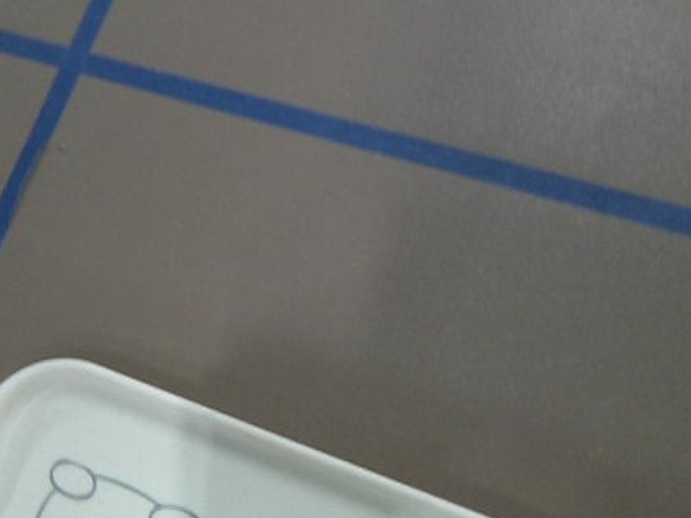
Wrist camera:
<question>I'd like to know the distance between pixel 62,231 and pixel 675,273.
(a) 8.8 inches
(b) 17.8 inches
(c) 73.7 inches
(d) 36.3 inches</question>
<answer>(a)</answer>
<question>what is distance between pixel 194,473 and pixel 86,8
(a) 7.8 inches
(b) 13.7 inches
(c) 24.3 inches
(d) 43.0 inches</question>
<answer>(a)</answer>
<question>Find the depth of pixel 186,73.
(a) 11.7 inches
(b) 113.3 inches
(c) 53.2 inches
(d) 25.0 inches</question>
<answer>(a)</answer>
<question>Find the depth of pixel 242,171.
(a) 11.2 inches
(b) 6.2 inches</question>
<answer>(a)</answer>
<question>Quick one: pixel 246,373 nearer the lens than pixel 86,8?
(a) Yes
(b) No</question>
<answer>(a)</answer>
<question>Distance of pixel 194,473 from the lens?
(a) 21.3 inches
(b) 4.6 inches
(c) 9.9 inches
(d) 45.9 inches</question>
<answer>(c)</answer>
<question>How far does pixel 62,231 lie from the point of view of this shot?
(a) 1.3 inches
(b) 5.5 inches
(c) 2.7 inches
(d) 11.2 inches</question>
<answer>(d)</answer>
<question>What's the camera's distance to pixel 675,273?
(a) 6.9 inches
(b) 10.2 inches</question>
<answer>(b)</answer>
